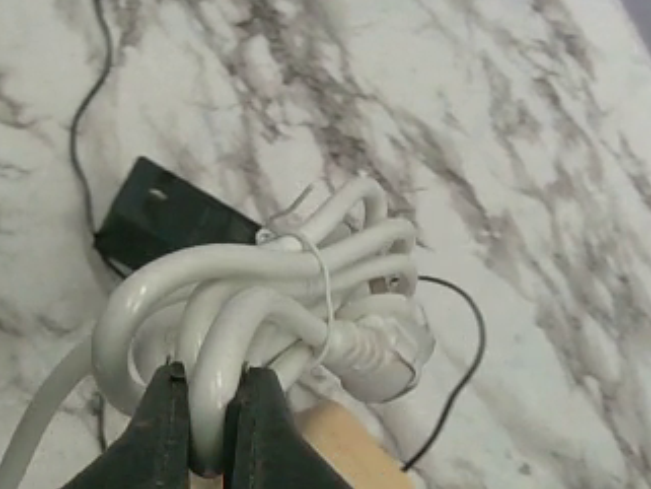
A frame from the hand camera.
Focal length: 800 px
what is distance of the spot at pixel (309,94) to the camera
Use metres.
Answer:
about 0.463 metres
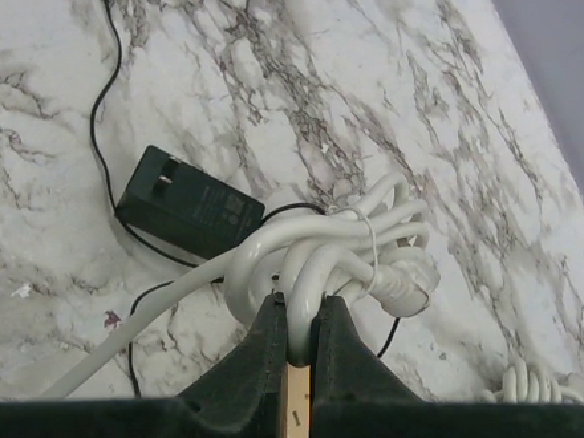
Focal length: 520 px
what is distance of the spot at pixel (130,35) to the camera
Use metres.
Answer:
about 0.351 metres
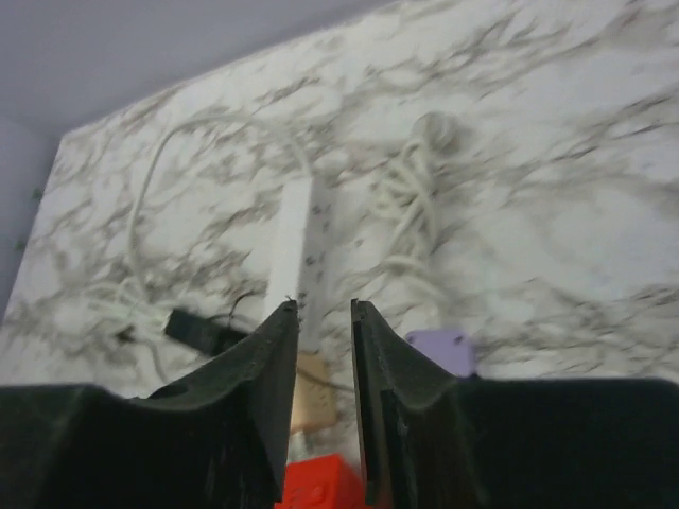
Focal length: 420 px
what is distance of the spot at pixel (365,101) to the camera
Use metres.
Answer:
about 0.446 metres
